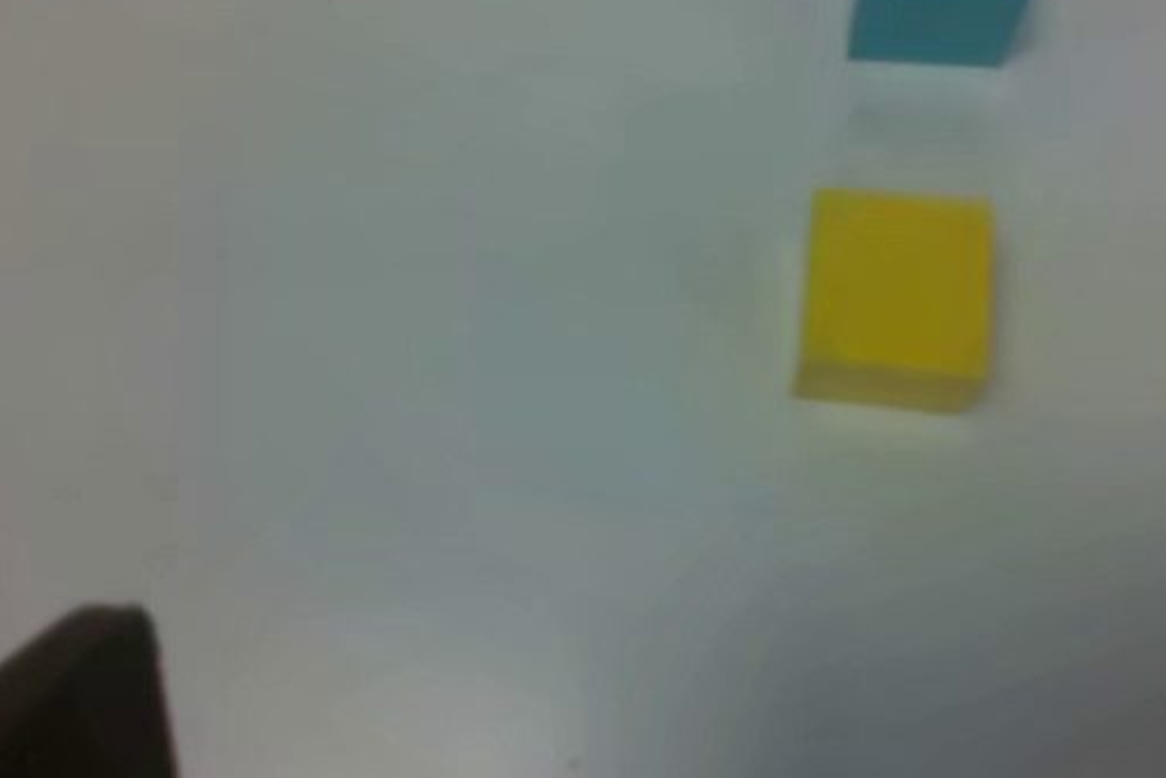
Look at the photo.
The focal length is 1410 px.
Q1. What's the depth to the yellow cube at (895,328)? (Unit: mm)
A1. 301

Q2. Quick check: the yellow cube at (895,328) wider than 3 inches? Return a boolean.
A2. False

